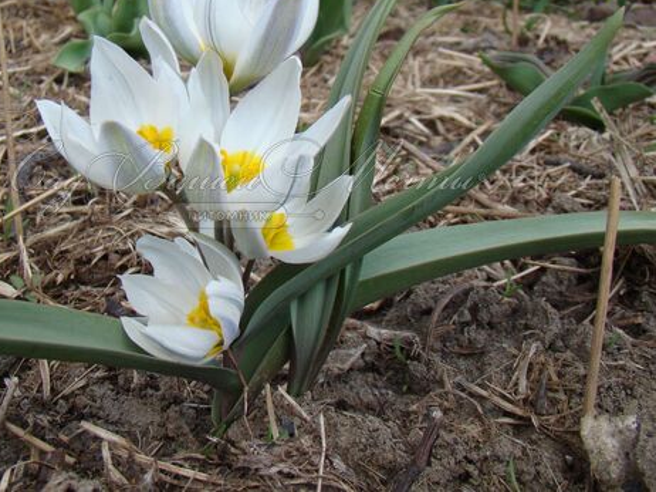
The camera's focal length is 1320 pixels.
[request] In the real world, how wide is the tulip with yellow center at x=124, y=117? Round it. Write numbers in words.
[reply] four centimetres
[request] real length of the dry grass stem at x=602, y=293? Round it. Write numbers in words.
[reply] six centimetres
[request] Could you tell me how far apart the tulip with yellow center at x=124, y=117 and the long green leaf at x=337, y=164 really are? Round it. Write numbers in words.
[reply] six centimetres
